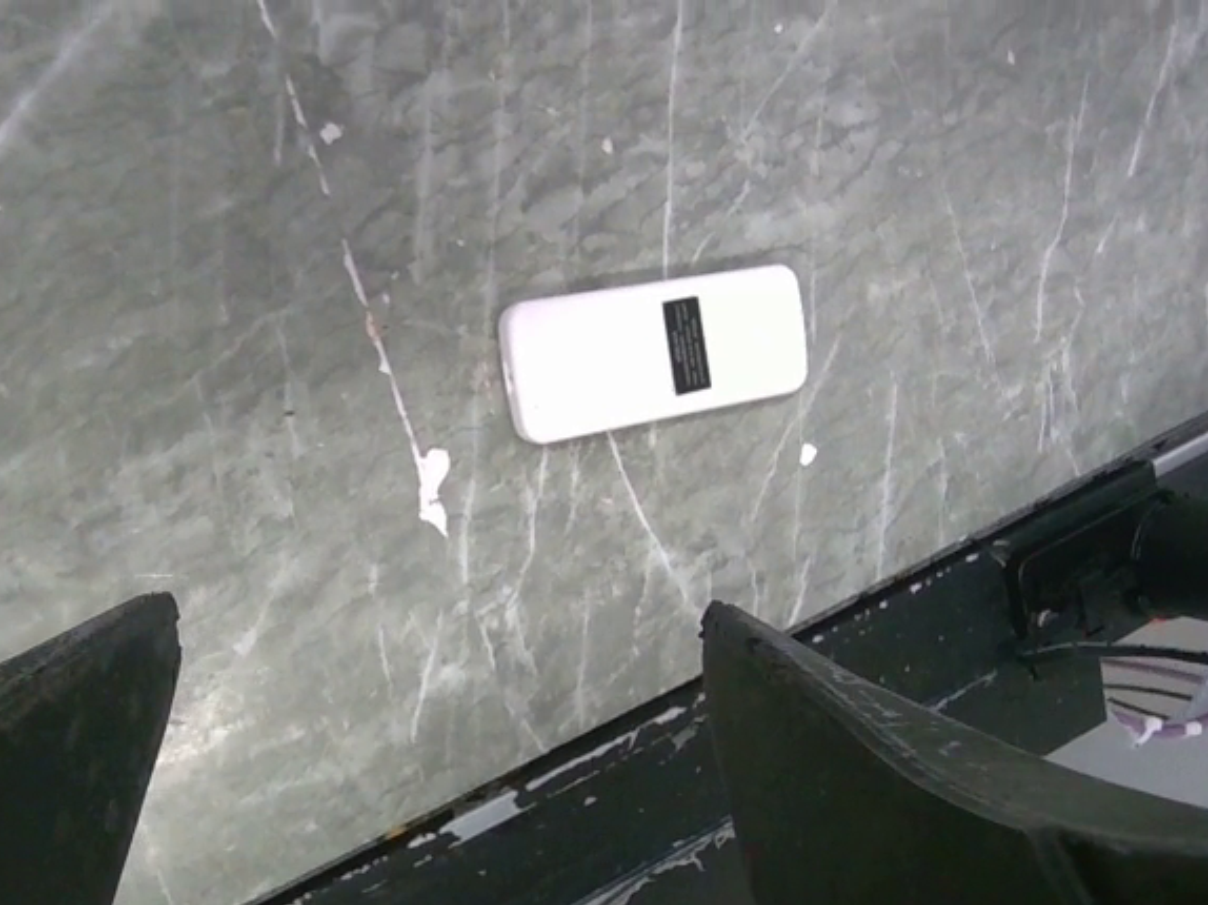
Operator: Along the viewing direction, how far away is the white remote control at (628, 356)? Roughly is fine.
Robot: The white remote control at (628, 356) sits about 35 centimeters away.
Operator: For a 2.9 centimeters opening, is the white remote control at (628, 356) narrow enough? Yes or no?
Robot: No
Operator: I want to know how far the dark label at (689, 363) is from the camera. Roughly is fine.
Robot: Depth: 36 centimeters.
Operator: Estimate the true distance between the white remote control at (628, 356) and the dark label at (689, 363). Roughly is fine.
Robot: 3 centimeters or so.
